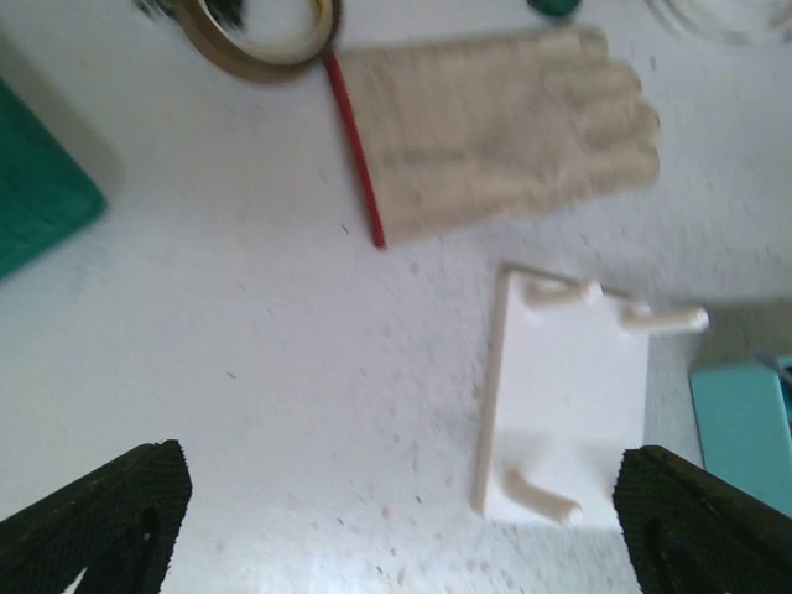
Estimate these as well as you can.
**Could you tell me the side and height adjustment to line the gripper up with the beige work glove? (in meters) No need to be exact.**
right 0.07, up 0.04

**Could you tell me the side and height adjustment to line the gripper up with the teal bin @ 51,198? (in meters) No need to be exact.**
left 0.18, up 0.02

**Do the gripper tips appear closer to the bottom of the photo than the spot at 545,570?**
no

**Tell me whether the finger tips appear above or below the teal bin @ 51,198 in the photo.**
below

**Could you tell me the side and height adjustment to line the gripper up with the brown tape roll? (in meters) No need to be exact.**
left 0.09, up 0.08

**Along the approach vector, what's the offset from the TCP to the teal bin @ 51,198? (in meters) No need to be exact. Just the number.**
0.16

